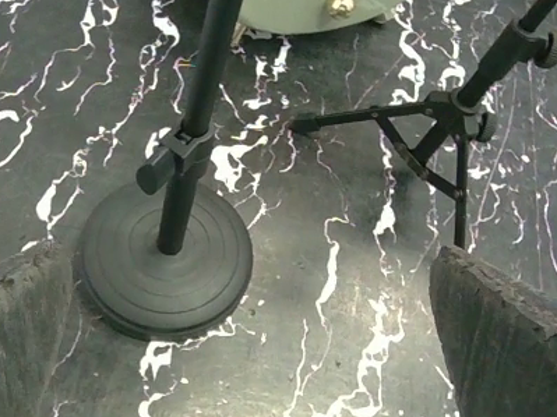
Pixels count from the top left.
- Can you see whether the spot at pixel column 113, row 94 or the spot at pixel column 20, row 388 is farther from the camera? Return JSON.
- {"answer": "spot at pixel column 113, row 94"}
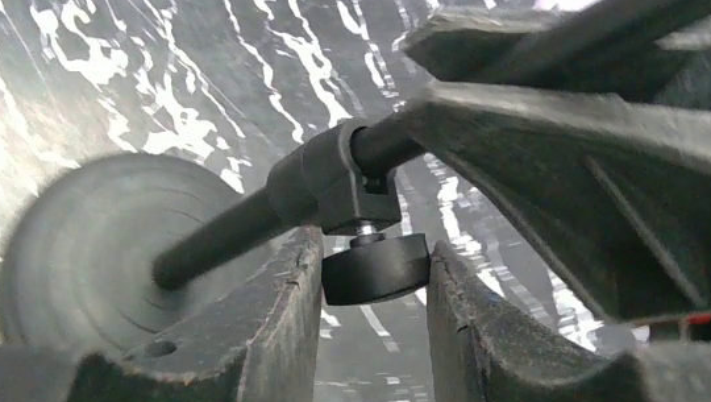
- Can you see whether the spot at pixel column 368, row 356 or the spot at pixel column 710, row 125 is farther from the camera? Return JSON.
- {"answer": "spot at pixel column 368, row 356"}
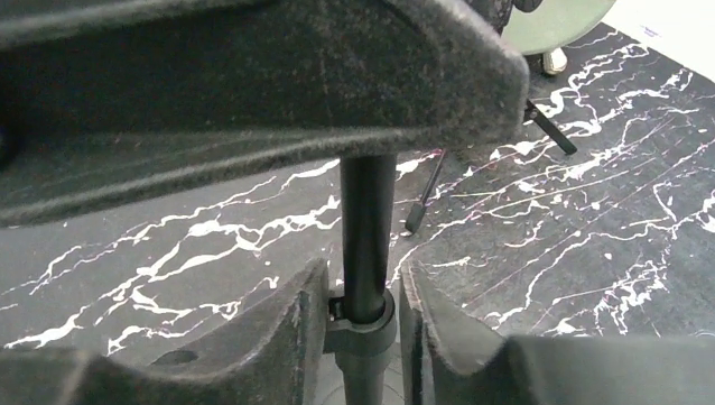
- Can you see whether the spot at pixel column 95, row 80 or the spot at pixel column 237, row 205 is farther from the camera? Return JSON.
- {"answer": "spot at pixel column 237, row 205"}
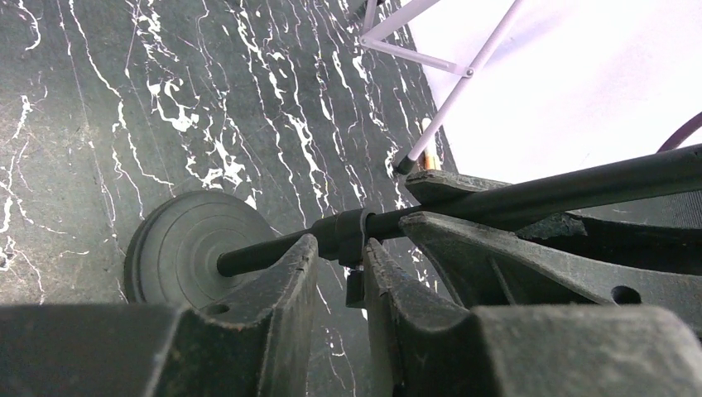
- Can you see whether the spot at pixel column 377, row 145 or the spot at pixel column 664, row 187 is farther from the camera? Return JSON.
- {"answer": "spot at pixel column 377, row 145"}
